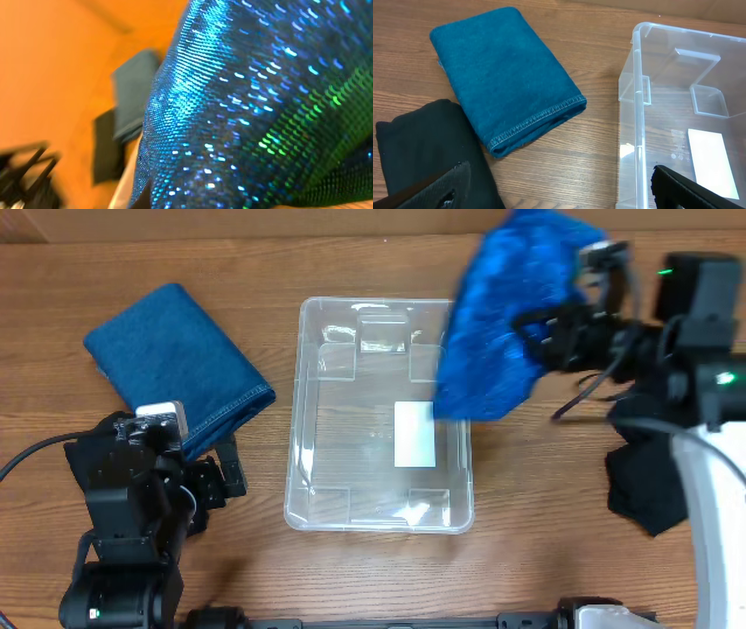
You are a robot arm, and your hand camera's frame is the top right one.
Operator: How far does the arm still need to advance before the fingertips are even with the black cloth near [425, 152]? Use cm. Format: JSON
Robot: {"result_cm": 15.8}
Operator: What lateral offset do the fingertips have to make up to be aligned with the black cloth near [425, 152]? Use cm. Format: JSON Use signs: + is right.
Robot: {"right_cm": -20.8}
